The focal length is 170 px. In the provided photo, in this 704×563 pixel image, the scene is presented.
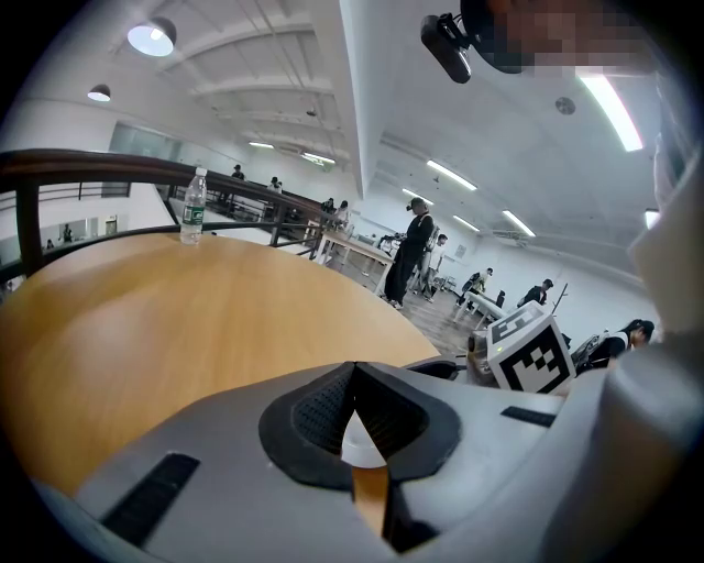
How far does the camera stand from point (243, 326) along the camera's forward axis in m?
0.249

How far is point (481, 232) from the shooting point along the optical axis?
4.883 metres

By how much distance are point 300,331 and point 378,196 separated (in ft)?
18.486

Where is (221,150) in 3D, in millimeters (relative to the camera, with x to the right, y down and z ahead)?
(-4439, -4457, 3819)

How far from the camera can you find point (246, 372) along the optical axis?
0.597 ft

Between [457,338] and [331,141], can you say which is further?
[331,141]

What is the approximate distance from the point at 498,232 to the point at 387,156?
4.328 m

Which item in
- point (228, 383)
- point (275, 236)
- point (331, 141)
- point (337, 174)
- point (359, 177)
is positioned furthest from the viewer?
point (337, 174)

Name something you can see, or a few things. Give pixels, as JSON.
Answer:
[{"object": "plate", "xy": [358, 443]}]

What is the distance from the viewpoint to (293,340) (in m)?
0.273

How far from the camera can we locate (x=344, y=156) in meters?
4.728

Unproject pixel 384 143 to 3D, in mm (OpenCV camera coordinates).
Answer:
(758, -3398, 3343)

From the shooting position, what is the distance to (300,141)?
4425 mm

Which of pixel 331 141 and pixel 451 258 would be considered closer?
pixel 331 141

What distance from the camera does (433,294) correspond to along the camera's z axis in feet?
14.760

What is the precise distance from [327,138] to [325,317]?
561.6 centimetres

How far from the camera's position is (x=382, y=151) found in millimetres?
3866

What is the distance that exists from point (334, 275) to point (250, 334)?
0.454 m
